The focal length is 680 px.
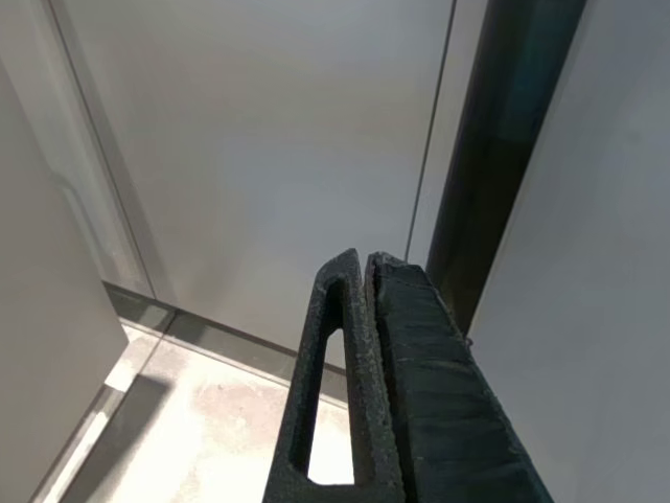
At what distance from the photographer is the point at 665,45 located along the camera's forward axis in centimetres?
29.2

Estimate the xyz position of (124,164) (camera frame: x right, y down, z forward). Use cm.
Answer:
(-20.1, -8.2, 64.2)

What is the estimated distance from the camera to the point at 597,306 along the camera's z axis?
1.372ft

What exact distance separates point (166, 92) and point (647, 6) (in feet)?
1.206

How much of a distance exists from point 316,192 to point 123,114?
183 millimetres

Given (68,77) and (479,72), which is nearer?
(479,72)

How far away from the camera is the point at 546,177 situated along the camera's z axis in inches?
14.32

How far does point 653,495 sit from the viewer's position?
0.549m

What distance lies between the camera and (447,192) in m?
0.510

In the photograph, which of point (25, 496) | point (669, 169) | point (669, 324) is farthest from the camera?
point (25, 496)

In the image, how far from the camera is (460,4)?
1.288 feet

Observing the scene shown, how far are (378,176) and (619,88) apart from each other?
220mm

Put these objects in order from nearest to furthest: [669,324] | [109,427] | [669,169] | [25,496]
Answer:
[669,169] → [669,324] → [25,496] → [109,427]

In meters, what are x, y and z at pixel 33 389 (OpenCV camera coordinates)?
(-0.303, 0.138, 0.658)

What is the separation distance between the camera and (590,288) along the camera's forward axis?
0.409 metres

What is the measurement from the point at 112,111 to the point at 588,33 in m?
0.417

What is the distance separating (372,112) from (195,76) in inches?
5.60

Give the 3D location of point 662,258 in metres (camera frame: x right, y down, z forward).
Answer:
(0.178, 0.004, 0.372)

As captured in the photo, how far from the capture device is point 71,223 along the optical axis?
2.079ft

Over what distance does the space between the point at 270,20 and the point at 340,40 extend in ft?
0.162

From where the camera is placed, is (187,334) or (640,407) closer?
(640,407)

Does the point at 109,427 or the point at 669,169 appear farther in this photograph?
the point at 109,427

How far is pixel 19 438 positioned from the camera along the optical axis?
25.93 inches
